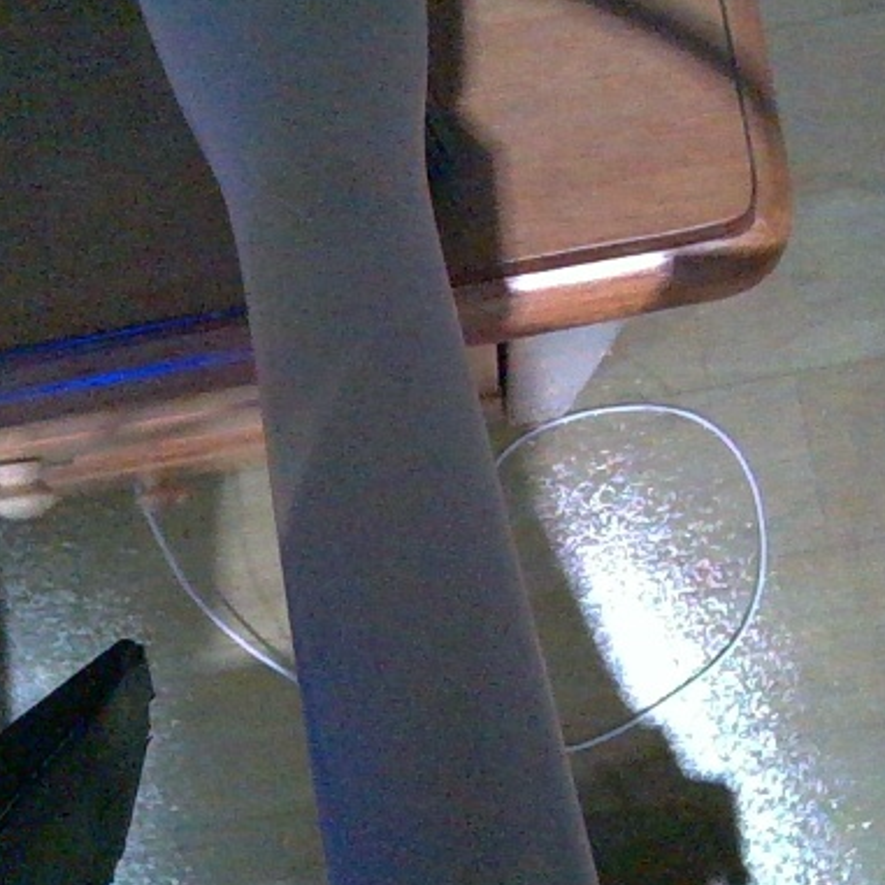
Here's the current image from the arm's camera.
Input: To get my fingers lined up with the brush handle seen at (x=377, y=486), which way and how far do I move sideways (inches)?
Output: 0.6 left
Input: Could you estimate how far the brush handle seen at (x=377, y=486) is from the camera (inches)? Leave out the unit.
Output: 3.6
